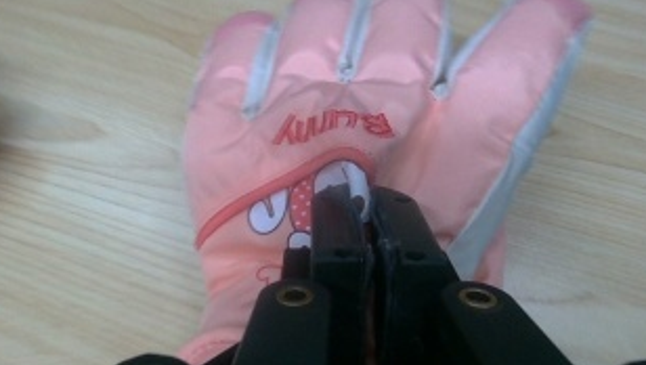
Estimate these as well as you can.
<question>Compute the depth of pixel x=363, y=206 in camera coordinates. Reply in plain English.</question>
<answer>The camera is separated from pixel x=363, y=206 by 10.8 centimeters.</answer>
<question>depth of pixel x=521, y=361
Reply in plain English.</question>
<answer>Looking through the camera, pixel x=521, y=361 is about 5.8 centimeters away.</answer>
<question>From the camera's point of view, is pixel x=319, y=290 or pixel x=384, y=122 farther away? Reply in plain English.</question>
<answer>Of the pair pixel x=384, y=122 and pixel x=319, y=290, the one farther out is pixel x=384, y=122.</answer>
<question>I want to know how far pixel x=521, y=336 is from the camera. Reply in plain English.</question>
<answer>The estimated depth of pixel x=521, y=336 from the camera is 6.3 centimeters.</answer>
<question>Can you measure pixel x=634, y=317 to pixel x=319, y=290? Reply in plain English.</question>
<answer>Straight-line distance, pixel x=634, y=317 to pixel x=319, y=290: 12.5 centimeters.</answer>
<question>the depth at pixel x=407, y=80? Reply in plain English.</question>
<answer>The camera depth at pixel x=407, y=80 is 14.2 centimeters.</answer>
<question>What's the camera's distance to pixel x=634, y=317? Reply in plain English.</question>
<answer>Relative to the camera, pixel x=634, y=317 sits at a depth of 14.4 centimeters.</answer>
